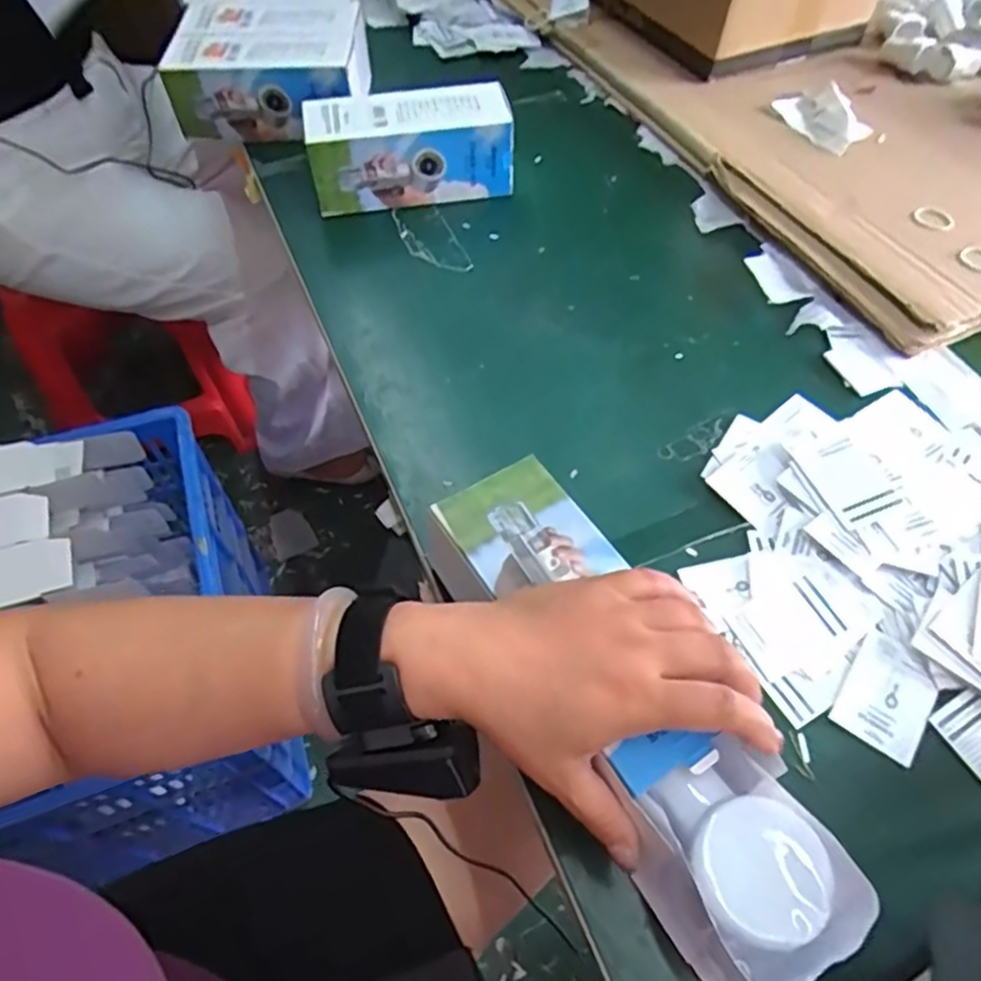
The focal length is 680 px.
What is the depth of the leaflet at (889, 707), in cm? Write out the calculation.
Edges: (909, 650), (863, 742)
Real size ≈ 5.9 cm
Apparent size = sqrt((909 - 863)^2 + (742 - 650)^2) = 103 px
Distance = focal length * real size / apparent size = 680 * 5.9 / 103 = 39.0 cm
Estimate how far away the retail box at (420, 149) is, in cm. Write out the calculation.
Edges: (308, 160), (513, 138)
Real size ≈ 19.1 cm
Apparent size = sqrt((513 - 308)^2 + (160 - 138)^2) = 206 px
Distance = focal length * real size / apparent size = 680 * 19.1 / 206 = 63.0 cm
